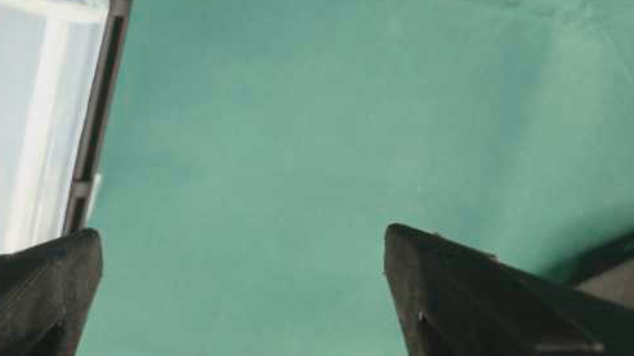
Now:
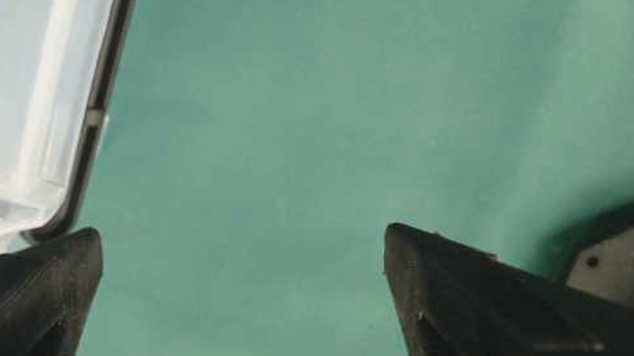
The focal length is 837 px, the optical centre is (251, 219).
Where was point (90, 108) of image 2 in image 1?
[77, 180]
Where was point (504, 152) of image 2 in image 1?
[489, 195]
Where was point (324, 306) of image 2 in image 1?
[320, 350]
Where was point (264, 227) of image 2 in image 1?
[258, 276]
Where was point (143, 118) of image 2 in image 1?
[134, 175]
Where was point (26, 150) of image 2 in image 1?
[13, 236]
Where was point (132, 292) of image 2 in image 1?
[130, 343]
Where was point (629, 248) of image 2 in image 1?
[617, 284]
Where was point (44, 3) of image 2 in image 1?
[24, 99]
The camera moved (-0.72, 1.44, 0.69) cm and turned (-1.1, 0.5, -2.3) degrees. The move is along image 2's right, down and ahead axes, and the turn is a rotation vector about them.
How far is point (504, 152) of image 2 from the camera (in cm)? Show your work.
Match in image 1: (489, 195)
Lens distortion: small
Corrected for the turn = (489, 195) rotated by (1.1, -0.5, 2.3) degrees = (482, 188)
Shift in y = 188 − 152 = 36 px
Pixels from centre = 188 − 219 = -31 px
Depth = (focal length × move down − pixels from centre × move ahead) / shift = (837 × 1.44 − (-31) × 0.69) / 36 = (1205.28 − (-21.39)) / 36 = 1226.67 / 36 = 34.1 cm
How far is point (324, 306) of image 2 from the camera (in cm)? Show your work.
Match in image 1: (320, 350)
Lens distortion: small
Corrected for the turn = (320, 350) rotated by (1.1, -0.5, 2.3) degrees = (307, 336)
Shift in y = 336 − 306 = 30 px
Pixels from centre = 336 − 219 = 117 px
Depth = (focal length × move down − pixels from centre × move ahead) / shift = (837 × 1.44 − 117 × 0.69) / 30 = (1205.28 − 80.73) / 30 = 1124.55 / 30 = 37.5 cm
